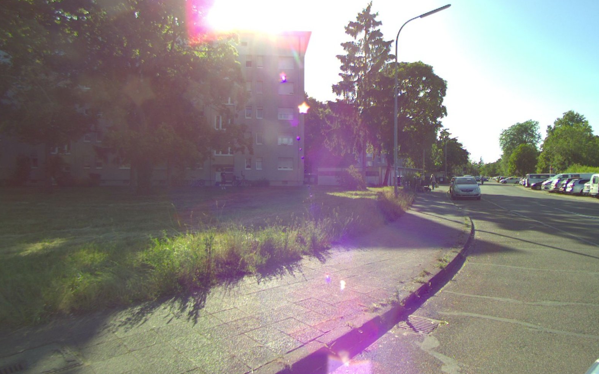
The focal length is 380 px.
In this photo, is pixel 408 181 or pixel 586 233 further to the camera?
pixel 408 181

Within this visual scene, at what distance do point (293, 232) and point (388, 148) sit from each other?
27045mm

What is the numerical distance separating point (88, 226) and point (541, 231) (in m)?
11.7

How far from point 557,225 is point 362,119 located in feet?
78.7

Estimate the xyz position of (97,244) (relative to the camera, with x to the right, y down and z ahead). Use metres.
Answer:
(-3.54, 0.96, 6.74)

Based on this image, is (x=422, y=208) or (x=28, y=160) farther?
(x=28, y=160)

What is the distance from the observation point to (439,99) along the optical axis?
1598 inches

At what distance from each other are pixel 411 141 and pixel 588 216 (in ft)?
81.8

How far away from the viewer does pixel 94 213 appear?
13224 mm

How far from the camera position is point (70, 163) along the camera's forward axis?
3909cm

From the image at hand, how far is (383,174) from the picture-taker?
49065 millimetres

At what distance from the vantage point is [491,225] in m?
11.7

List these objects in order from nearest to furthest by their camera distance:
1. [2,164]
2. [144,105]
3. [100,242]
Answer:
[100,242] → [144,105] → [2,164]

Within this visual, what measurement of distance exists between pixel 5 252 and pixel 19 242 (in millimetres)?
806

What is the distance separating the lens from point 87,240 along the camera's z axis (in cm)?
704

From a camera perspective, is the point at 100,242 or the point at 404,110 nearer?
the point at 100,242

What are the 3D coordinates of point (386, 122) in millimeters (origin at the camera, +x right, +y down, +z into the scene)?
(7591, -5421, 32910)

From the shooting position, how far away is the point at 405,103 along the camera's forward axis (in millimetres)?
34969

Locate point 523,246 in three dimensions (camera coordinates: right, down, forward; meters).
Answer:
(5.00, 1.27, 8.41)

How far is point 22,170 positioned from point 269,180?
2325cm

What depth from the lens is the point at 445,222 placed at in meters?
11.8

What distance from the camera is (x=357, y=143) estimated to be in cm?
3434

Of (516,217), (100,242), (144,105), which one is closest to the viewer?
(100,242)
